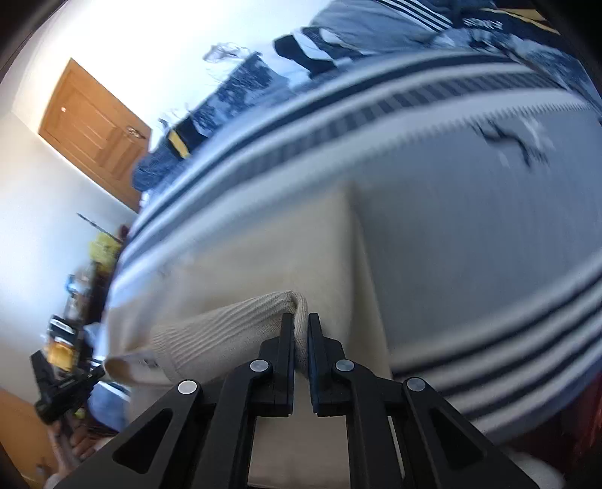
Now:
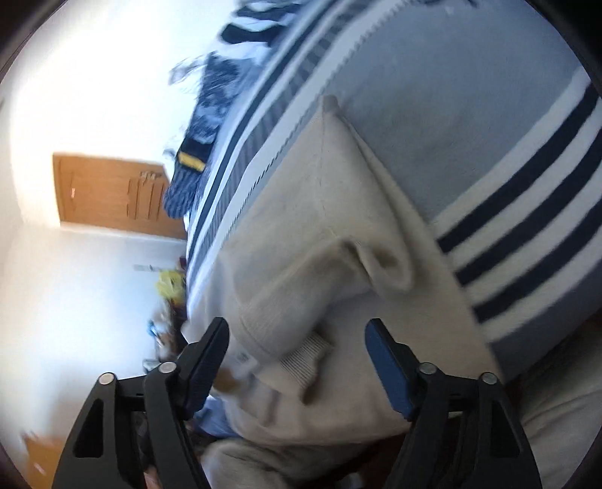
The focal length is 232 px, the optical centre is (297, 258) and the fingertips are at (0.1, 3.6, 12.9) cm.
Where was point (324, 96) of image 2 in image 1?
[347, 178]
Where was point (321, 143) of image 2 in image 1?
[322, 223]
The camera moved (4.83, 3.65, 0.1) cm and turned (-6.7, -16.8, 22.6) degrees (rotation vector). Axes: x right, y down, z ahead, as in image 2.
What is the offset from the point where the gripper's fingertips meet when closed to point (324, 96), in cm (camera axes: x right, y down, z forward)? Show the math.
Match in image 1: (347, 178)
Lens distortion: too large to triangulate
Estimated depth ≈ 22.1 cm
Right of the camera ≈ 3.2 cm
Down from the camera ≈ -18.9 cm
From the fingertips = (right, down, depth) - fingertips = (3.2, -18.9, 22.1) - (0.1, 3.6, 12.9) = (3.1, -22.5, 9.2) cm
Would closing now pinch that exact spot? no
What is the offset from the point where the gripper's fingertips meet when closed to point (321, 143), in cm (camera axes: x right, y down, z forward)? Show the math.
Match in image 1: (322, 223)
Lens distortion: small
With the camera's turn undone = (322, 223) rotated by (6.7, 16.8, -22.6) degrees = (372, 170)
Disparity in x = 372 - 321 = 51 px
Pixels from centre = 372 - 297 = 75 px
Depth = (focal length × move right - pixels from centre × move ahead) / disparity = (232 × 4.83 - 75 × 0.1) / 51 = (1120.56 - 7.5) / 51 = 1113.06 / 51 = 21.8 cm
Right of the camera ≈ 2.5 cm
Down from the camera ≈ -11.9 cm
From the fingertips = (right, down, depth) - fingertips = (2.5, -11.9, 21.8) - (0.1, 3.6, 12.9) = (2.4, -15.5, 8.9) cm
Would closing now pinch that exact spot? no
